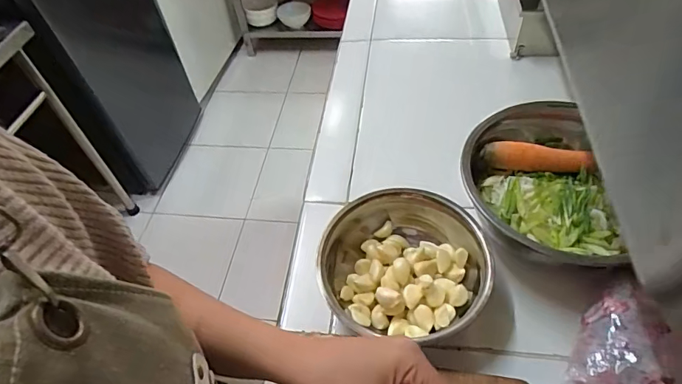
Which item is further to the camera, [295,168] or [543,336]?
[295,168]

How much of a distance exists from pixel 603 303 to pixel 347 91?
1206 millimetres

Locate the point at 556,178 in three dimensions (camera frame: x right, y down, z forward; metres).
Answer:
(0.250, -0.016, 0.490)

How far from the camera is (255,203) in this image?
74.96 inches

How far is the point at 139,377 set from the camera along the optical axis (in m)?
0.217

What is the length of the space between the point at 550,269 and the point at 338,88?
115.5 cm

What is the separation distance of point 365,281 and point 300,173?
1520mm

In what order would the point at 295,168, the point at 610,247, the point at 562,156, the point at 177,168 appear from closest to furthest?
1. the point at 610,247
2. the point at 562,156
3. the point at 295,168
4. the point at 177,168

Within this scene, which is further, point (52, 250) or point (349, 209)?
point (349, 209)

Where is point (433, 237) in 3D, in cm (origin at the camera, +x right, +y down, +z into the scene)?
(11.0, 5.4, 50.2)

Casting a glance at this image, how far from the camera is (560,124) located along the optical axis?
591 mm

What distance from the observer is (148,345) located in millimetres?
234

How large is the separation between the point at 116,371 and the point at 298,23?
242.7 cm

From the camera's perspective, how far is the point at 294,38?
96.32 inches

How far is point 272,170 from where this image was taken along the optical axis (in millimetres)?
2018

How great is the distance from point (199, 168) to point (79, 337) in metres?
2.070

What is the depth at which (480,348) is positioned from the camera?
0.448 metres

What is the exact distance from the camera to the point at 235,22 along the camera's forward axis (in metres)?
2.408

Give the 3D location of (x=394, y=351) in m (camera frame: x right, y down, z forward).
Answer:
(0.037, 0.110, 0.294)

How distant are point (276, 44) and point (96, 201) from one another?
2377 mm

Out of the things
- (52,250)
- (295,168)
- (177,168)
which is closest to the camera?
(52,250)

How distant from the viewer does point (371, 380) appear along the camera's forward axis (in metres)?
0.288

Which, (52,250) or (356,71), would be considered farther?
(356,71)
